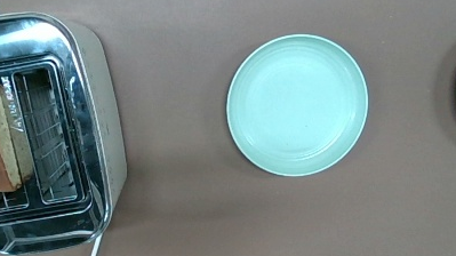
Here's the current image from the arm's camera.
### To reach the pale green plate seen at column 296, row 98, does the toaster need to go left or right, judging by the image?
Right

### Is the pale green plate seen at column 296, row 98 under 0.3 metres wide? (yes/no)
Yes

